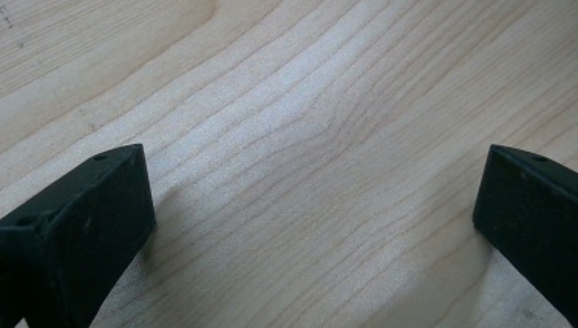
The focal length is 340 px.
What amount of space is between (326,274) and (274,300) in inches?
0.61

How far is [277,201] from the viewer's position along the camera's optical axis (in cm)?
9.7

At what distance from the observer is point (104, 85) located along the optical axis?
0.369 feet

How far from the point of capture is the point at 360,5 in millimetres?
128

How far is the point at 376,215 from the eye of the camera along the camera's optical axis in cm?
9.6

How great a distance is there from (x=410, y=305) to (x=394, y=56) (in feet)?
0.268

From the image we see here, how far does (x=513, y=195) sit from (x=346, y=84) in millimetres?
61

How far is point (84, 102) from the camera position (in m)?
0.110

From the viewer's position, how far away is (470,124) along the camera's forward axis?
0.354 ft

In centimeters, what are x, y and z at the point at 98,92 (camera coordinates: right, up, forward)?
(-6.4, 2.4, 11.2)

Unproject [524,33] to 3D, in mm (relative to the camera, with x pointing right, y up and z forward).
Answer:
(87, 48, 123)

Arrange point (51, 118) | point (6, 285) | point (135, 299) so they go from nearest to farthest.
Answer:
1. point (6, 285)
2. point (135, 299)
3. point (51, 118)

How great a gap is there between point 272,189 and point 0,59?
0.349 feet

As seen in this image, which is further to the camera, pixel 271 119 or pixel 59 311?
pixel 271 119

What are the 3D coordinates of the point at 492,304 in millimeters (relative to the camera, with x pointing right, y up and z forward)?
(53, -37, 86)

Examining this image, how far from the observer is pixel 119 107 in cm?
10.9

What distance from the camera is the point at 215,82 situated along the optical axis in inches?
4.46

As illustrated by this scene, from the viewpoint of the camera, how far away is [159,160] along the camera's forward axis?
102mm

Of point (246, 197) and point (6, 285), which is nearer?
point (6, 285)

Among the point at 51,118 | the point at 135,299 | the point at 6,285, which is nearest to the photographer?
the point at 6,285

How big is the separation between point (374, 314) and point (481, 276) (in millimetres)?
31

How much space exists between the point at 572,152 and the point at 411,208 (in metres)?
0.056

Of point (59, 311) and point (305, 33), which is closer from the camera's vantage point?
point (59, 311)
